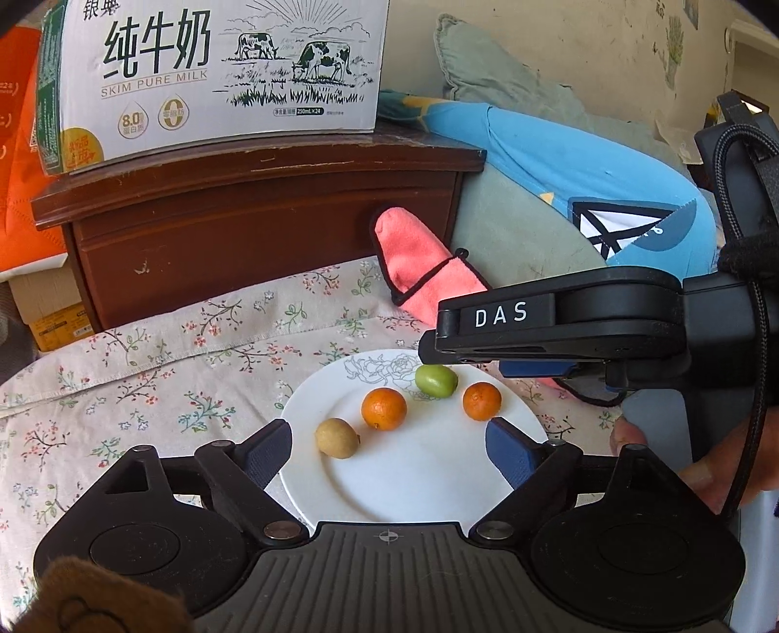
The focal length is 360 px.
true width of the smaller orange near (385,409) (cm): 3.2
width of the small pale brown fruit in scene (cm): 3.0
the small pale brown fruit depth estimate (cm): 23.0
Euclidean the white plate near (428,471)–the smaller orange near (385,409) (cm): 5.4
